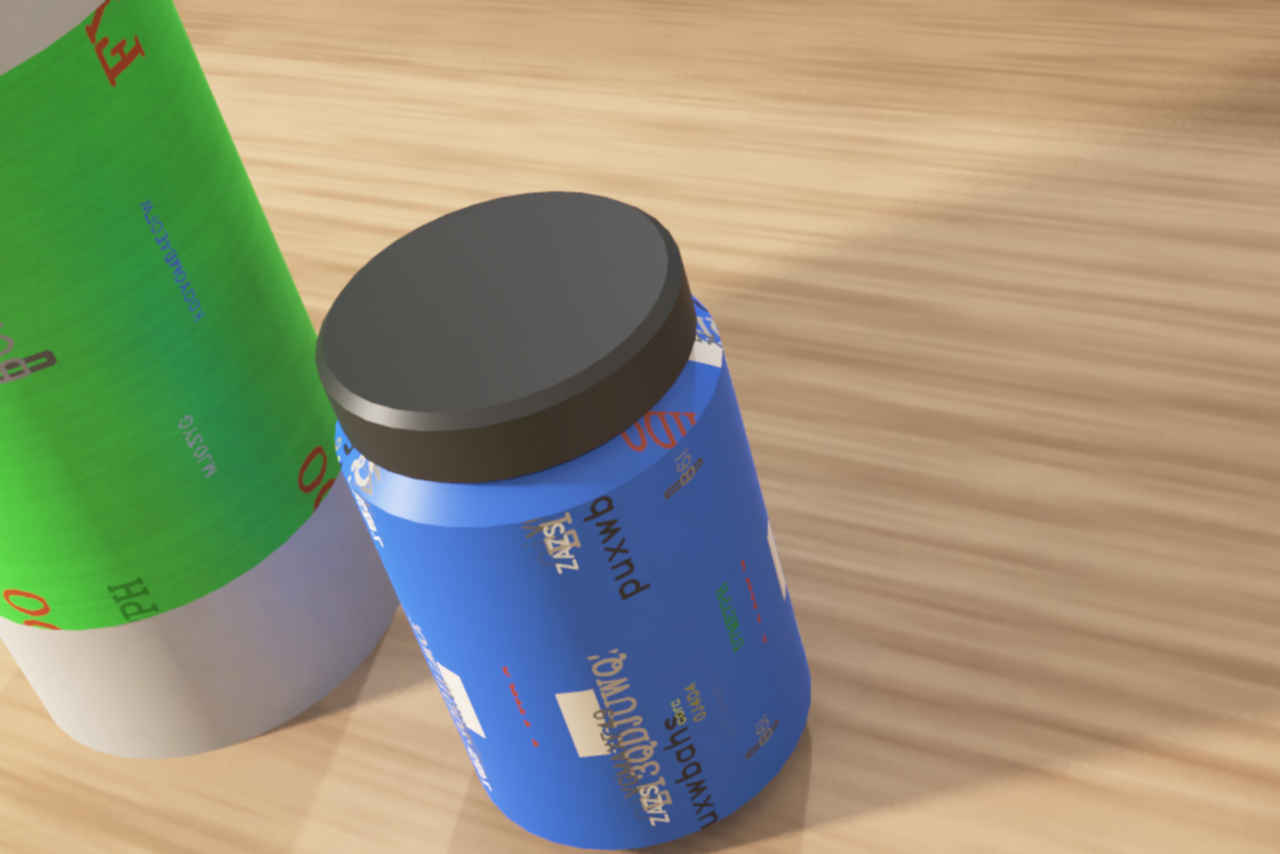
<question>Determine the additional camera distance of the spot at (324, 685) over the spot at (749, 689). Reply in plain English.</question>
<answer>Estimated 6.7 centimetres.</answer>
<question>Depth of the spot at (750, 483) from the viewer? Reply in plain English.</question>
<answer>34.2 centimetres from the camera.</answer>
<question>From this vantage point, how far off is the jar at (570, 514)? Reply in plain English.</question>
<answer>Depth: 31.1 centimetres.</answer>
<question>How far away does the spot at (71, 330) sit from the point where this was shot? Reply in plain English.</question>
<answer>About 35.1 centimetres.</answer>
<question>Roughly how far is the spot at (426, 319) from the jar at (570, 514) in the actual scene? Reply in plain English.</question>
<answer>Roughly 4.1 centimetres in a straight line.</answer>
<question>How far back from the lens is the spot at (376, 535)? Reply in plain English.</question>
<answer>Approximately 33.3 centimetres.</answer>
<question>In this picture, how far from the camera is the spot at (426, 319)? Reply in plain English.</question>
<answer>32.3 centimetres from the camera.</answer>
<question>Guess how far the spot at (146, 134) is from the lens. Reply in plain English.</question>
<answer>I'd say 34.9 centimetres.</answer>
